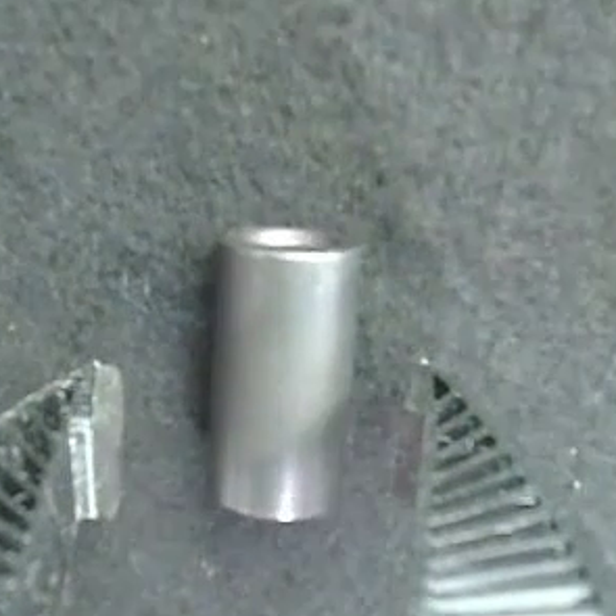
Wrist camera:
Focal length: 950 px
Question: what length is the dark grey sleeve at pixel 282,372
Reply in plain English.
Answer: The physical length of the dark grey sleeve at pixel 282,372 comes to roughly 4.1 centimeters.

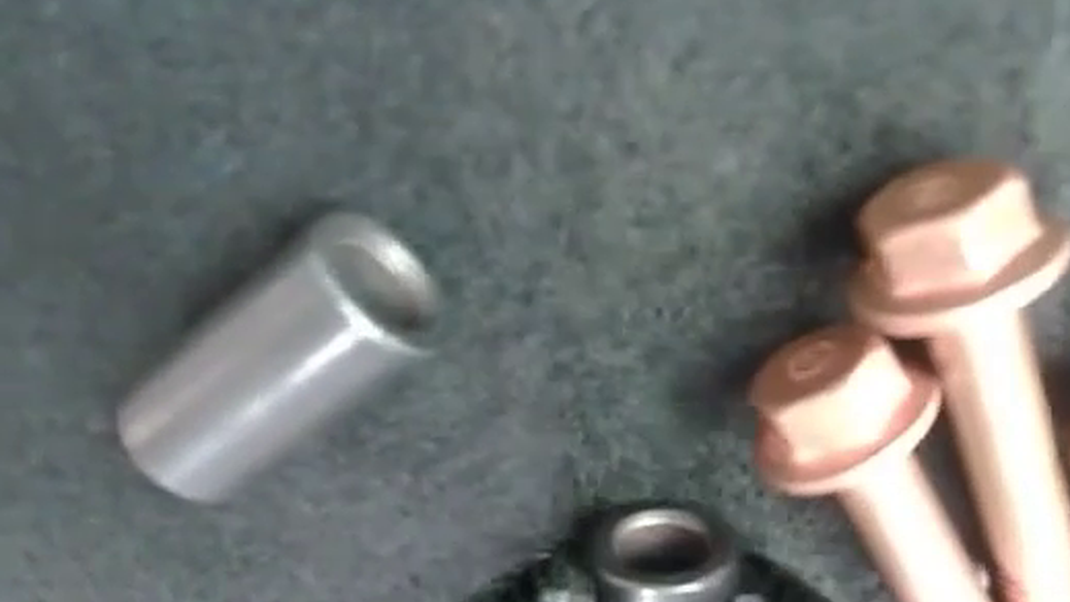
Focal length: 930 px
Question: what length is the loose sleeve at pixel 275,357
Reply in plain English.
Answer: The physical length of the loose sleeve at pixel 275,357 comes to roughly 4.8 centimeters.

